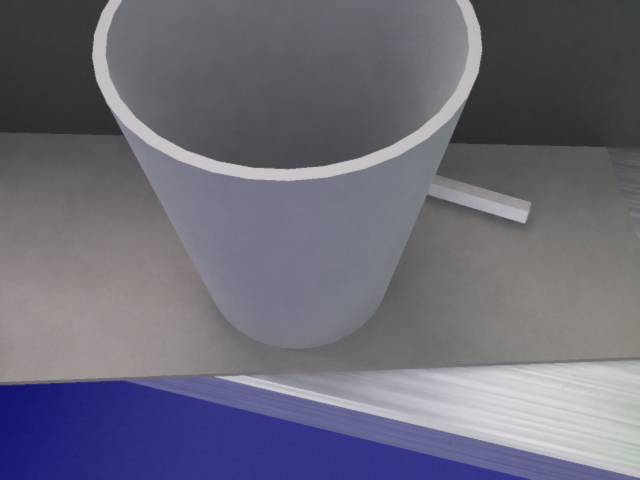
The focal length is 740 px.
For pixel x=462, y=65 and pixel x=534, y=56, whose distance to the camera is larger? pixel x=534, y=56
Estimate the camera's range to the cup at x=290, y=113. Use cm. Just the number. 24.5
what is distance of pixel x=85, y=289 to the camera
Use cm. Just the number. 25.5
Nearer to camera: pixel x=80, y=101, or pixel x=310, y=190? pixel x=310, y=190
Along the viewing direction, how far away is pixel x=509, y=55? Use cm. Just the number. 25.5
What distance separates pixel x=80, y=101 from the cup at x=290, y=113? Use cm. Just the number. 8.9
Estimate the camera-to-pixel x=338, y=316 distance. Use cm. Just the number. 22.3
